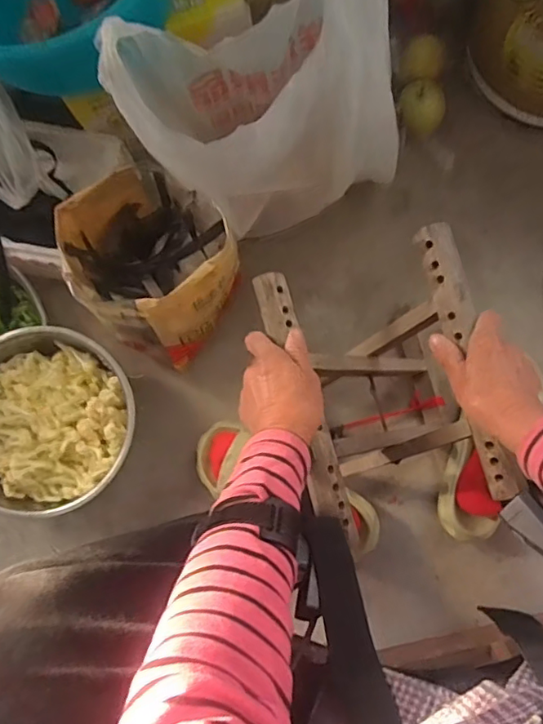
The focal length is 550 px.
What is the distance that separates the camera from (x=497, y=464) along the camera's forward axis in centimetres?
48.8

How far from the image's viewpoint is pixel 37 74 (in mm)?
732

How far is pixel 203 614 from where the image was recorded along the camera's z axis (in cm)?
31.5

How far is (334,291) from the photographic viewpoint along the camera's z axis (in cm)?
85.1

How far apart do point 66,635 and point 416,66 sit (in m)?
0.847

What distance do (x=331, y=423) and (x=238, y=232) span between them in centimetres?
29.7

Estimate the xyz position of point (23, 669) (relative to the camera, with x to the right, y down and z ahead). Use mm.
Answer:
(-152, 191, 343)

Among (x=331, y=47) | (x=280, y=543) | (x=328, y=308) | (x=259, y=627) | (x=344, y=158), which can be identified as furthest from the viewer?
(x=328, y=308)

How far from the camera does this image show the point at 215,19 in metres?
0.726

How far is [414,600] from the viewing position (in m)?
0.729

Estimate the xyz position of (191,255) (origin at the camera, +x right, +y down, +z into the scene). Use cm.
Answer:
(-9.2, -12.4, 67.6)

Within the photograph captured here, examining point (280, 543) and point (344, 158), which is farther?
point (344, 158)

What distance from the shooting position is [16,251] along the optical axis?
796 millimetres

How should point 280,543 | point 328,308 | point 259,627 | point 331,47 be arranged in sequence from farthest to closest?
point 328,308, point 331,47, point 280,543, point 259,627

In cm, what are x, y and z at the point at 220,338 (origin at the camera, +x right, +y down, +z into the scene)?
(-7.2, -3.2, 81.5)

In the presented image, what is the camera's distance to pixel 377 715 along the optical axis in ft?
1.059

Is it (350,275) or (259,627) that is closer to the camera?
(259,627)

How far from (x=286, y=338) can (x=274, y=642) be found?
0.283 metres

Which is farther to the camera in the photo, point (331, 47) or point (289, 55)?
point (289, 55)

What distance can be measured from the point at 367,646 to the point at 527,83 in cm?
77.3

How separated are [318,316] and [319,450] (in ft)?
1.136

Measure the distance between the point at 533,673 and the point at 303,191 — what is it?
61.6cm

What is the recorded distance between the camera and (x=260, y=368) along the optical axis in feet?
1.654
